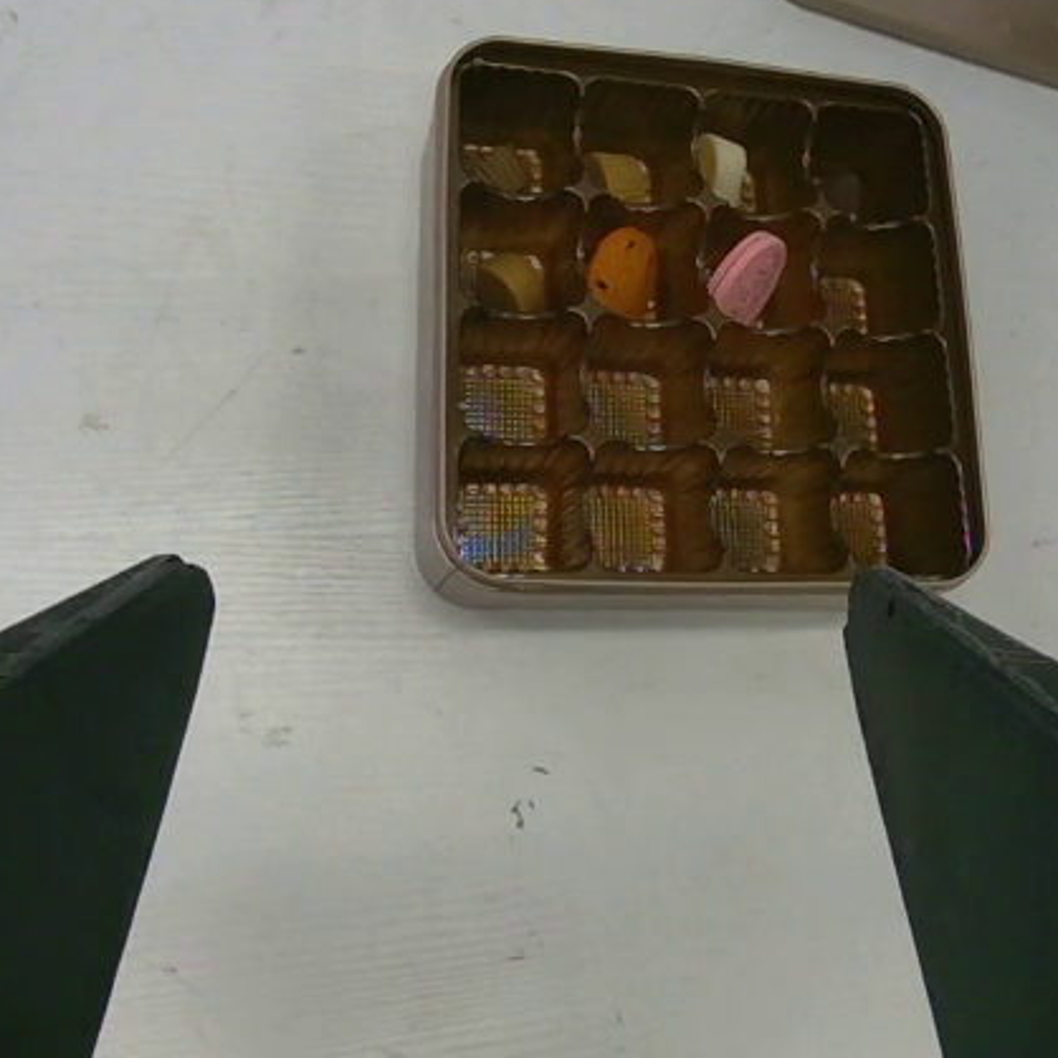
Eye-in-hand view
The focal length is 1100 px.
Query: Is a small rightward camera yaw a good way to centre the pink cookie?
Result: Yes
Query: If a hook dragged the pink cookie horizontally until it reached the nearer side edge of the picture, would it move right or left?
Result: Right
